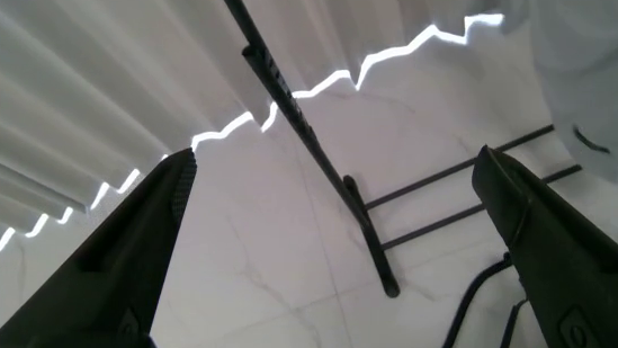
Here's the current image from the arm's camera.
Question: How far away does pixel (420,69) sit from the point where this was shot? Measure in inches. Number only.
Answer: 53.6

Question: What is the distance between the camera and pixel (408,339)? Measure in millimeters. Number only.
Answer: 949

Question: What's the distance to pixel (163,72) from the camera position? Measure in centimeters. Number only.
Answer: 128.8

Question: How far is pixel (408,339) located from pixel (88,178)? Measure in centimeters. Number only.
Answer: 139.7

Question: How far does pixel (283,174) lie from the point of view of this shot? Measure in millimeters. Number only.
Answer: 1349

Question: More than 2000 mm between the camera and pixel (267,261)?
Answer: No

